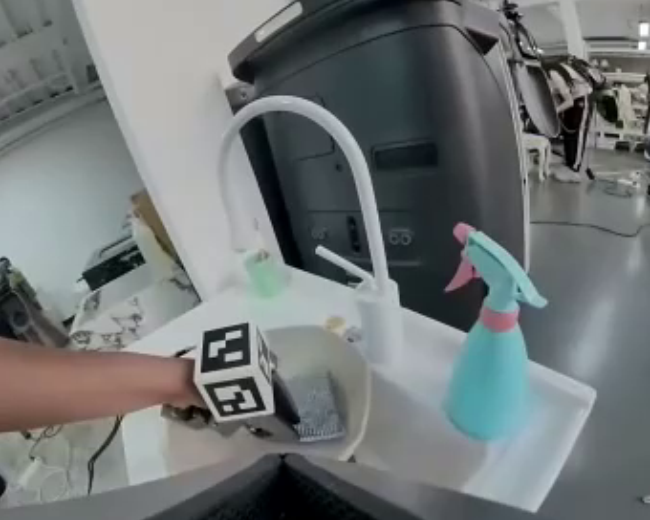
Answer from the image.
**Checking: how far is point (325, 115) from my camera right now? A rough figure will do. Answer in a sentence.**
Measured from the camera, point (325, 115) is 0.27m away.

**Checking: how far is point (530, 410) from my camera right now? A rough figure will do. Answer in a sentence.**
Measured from the camera, point (530, 410) is 0.26m away.

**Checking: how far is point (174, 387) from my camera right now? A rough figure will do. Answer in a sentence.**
Measured from the camera, point (174, 387) is 0.25m away.

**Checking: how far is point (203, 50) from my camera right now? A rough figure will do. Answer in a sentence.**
Measured from the camera, point (203, 50) is 0.61m away.

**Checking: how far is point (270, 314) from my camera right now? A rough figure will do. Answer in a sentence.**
Measured from the camera, point (270, 314) is 0.59m away.

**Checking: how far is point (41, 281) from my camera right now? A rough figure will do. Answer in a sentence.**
Measured from the camera, point (41, 281) is 2.58m away.

